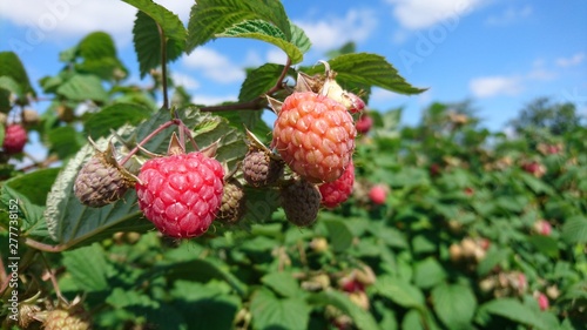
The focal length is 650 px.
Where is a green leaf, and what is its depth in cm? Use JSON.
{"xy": [127, 208], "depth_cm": 18.5}
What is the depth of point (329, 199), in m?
0.181
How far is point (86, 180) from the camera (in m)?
0.161
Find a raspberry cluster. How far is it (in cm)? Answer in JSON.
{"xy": [223, 193], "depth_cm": 16.7}
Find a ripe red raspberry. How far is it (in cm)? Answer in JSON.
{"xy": [315, 136], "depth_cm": 15.6}
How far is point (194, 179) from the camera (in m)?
0.157
